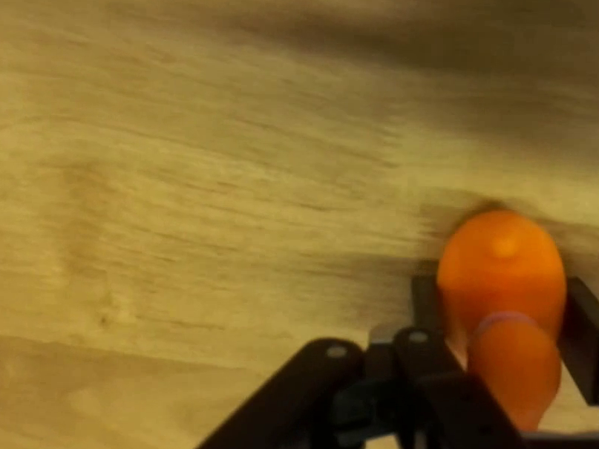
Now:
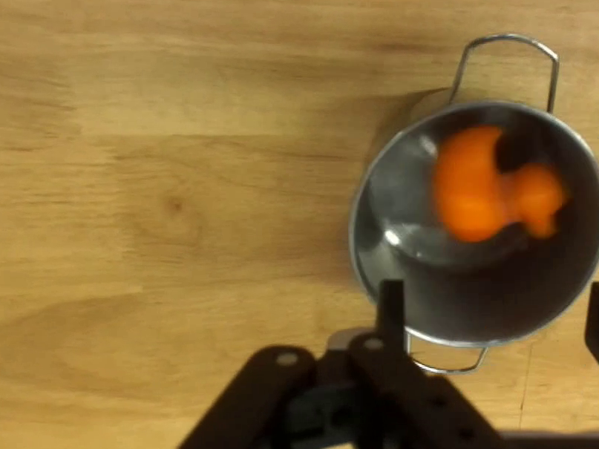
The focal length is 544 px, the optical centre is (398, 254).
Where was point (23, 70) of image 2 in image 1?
[340, 106]
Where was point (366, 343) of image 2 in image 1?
on the gripper
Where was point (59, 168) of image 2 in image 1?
[351, 233]
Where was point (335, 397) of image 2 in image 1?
on the gripper
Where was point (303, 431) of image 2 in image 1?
on the gripper
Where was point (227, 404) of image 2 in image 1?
on the gripper
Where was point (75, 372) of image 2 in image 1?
out of view
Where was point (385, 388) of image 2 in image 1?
on the gripper
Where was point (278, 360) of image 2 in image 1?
on the gripper
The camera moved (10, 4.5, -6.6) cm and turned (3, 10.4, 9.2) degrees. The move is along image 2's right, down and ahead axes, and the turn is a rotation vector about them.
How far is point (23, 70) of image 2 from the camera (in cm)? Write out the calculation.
In image 1: (340, 106)
Lens distortion: small
Corrected for the turn = (340, 106) rotated by (-3, -10.4, -9.2) degrees = (217, 150)
Parallax in x = 217 - 23 = 194 px
Pixels from centre = 217 - 398 = -181 px
Depth = (focal length × move right - pixels from centre × move ahead) / parallax = (544 × 10 - (-181) × (-6.6)) / 194 = (5440 - 1194.6) / 194 = 4245.4 / 194 = 21.9 cm
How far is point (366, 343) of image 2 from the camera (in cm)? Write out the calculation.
In image 1: it moves with the camera, so can't triangulate
Estimated depth ≈ 12.3 cm
